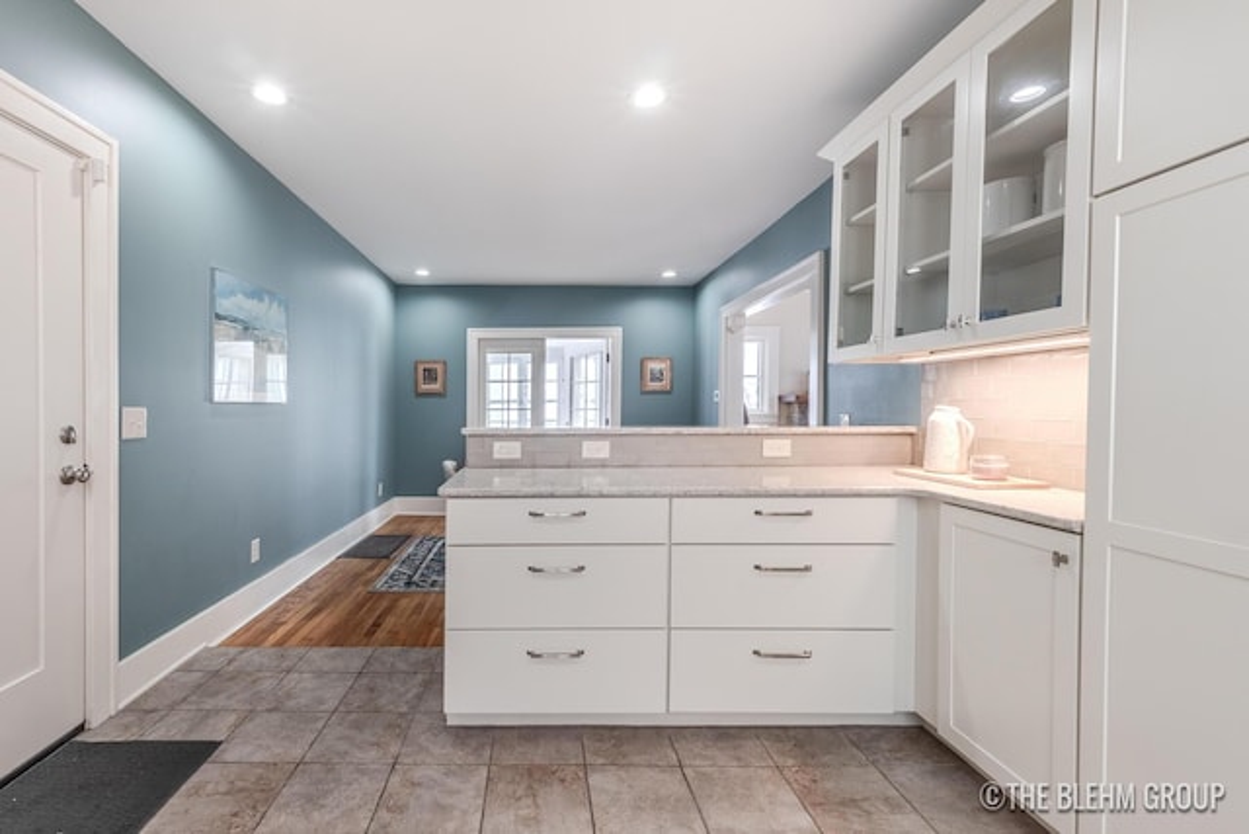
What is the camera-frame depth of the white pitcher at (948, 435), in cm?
217.2
